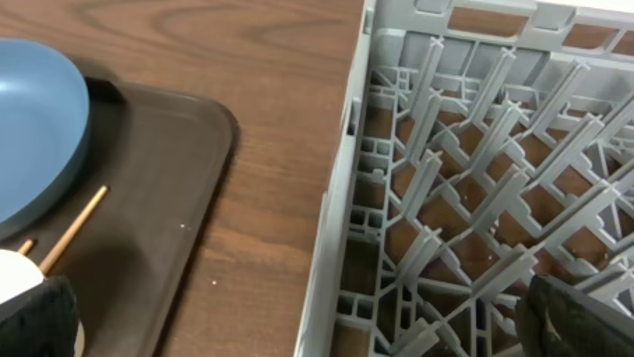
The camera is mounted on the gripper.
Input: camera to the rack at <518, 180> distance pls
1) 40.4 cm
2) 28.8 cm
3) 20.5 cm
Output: 2
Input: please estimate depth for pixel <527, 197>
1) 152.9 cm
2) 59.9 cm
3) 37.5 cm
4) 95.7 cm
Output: 3
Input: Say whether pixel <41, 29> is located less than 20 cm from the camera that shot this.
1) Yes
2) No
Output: 2
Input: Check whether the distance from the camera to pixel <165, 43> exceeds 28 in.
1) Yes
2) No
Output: 2
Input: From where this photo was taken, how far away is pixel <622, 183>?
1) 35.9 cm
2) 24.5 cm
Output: 1
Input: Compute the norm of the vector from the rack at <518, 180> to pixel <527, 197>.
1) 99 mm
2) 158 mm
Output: 1
